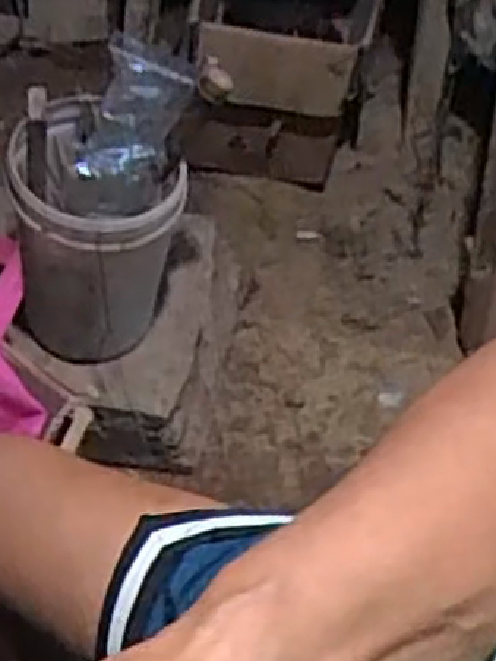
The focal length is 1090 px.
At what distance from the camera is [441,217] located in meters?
1.512

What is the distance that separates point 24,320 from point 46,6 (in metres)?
0.752

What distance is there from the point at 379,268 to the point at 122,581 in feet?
3.233

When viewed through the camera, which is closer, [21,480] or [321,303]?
[21,480]

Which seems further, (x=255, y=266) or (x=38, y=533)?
(x=255, y=266)

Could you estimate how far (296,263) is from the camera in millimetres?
1422

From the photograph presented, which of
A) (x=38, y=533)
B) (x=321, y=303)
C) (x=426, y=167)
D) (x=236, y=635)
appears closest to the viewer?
(x=236, y=635)

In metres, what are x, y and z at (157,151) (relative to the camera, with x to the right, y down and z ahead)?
(-0.079, -0.155, 0.948)

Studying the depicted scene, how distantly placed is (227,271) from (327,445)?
254mm

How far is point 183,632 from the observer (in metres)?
0.246

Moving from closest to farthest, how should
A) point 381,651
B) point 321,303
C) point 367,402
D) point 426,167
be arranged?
1. point 381,651
2. point 367,402
3. point 321,303
4. point 426,167

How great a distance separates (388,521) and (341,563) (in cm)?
2.4

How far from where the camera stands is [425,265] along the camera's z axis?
1459 millimetres

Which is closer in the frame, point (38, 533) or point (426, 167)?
point (38, 533)

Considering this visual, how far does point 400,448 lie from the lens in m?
0.325

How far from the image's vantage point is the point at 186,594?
1.650 ft

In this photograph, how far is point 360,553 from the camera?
281 mm

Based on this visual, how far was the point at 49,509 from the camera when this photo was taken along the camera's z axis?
55.0cm

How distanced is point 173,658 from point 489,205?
0.992 m

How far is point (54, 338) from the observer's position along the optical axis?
1099 mm

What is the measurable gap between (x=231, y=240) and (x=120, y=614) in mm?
898

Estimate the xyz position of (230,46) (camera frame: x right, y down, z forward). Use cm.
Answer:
(-2.1, -32.6, 126.4)

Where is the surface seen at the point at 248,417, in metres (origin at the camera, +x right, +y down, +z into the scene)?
(-0.001, 0.097, 1.218)
